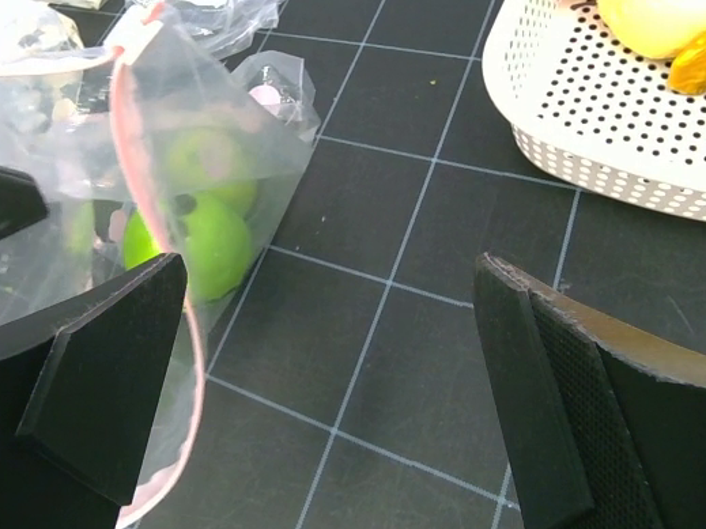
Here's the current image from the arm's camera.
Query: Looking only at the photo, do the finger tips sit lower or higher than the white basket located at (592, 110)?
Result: lower
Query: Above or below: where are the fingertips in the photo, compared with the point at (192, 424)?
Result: above
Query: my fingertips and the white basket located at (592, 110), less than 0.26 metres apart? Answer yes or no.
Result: no
